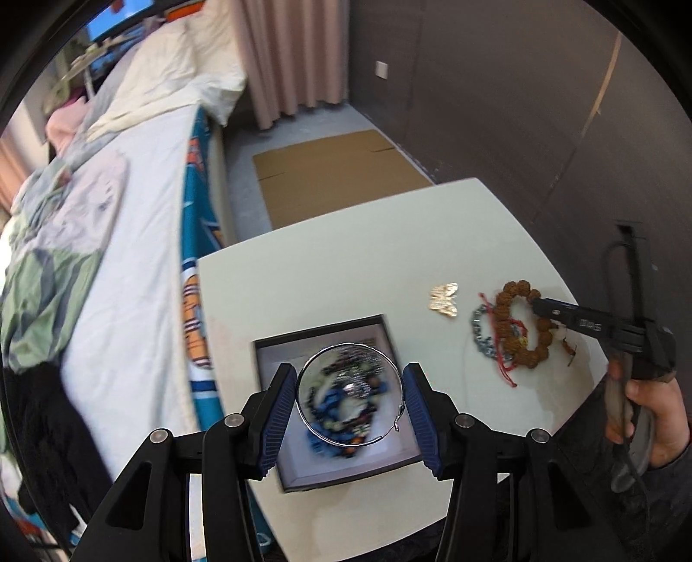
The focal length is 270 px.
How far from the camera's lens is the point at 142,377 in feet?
0.728

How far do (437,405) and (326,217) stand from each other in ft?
0.959

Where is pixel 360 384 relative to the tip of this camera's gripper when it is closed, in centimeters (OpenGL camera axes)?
(1.1, -3.7, -9.1)

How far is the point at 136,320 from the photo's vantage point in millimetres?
255

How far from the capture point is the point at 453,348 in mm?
252

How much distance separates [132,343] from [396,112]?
1337 millimetres

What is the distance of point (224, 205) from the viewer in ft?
2.211

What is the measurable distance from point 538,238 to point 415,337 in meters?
0.666

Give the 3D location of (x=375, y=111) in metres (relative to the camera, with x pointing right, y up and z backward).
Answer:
(0.152, 1.043, -1.201)

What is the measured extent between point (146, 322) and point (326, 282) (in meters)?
0.227

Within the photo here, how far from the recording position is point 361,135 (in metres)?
1.224

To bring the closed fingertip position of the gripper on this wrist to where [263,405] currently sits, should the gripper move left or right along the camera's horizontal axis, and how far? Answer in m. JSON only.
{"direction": "left", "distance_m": 0.029}

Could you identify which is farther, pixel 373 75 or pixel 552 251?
pixel 373 75

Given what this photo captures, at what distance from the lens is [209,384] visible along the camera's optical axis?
9.33 inches

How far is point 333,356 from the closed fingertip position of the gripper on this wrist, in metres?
0.097

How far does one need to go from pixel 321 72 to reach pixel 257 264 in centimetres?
152.7

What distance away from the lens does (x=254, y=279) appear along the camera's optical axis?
0.286m

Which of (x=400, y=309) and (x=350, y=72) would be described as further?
(x=350, y=72)

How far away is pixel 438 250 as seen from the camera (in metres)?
0.307

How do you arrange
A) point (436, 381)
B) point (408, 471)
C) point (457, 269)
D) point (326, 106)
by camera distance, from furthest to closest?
1. point (326, 106)
2. point (457, 269)
3. point (436, 381)
4. point (408, 471)

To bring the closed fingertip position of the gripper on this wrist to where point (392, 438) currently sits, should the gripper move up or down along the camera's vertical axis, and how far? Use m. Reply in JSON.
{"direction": "down", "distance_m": 0.087}

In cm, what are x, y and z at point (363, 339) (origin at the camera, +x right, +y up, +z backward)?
(1.2, -3.2, -21.8)

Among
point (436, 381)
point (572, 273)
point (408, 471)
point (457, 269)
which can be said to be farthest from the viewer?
point (572, 273)

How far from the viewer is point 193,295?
284 millimetres

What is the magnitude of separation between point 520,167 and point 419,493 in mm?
823

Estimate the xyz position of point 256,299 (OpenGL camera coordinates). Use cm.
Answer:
(-9.8, 0.1, -27.5)

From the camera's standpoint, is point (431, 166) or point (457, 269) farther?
point (431, 166)
